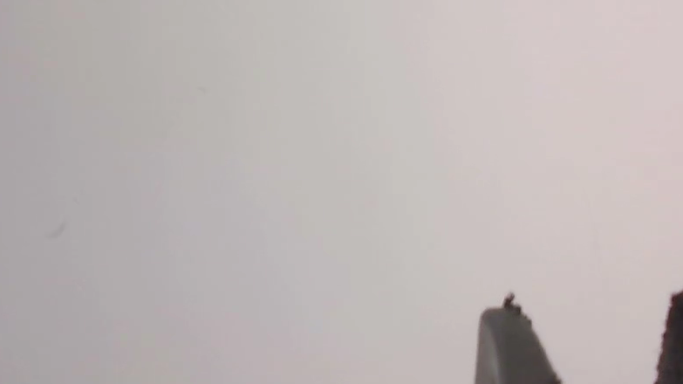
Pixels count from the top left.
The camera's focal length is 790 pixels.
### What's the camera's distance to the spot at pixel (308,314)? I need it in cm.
The range from the camera to the spot at pixel (308,314) is 69.0 cm.

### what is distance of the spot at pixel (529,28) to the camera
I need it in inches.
Relative to the camera, the spot at pixel (529,28) sits at a depth of 27.7 in.

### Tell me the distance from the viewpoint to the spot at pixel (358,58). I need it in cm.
The spot at pixel (358,58) sits 69.2 cm from the camera.

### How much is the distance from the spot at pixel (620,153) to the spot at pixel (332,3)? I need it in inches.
The distance from the spot at pixel (620,153) to the spot at pixel (332,3) is 11.1 in.

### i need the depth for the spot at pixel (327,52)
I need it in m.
The spot at pixel (327,52) lies at roughly 0.690 m from the camera.

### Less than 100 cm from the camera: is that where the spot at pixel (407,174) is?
yes

